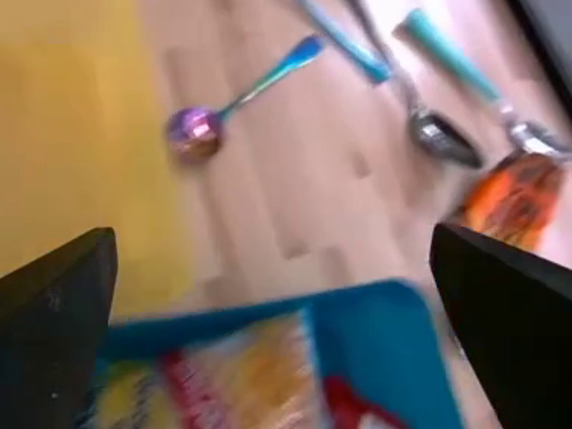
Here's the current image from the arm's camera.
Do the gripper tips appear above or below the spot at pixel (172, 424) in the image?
above
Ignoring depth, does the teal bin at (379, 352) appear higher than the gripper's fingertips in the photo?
no
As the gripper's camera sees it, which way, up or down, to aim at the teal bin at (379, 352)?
down
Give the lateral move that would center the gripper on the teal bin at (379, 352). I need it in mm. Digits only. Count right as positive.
+65
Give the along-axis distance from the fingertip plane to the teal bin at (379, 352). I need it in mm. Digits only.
120
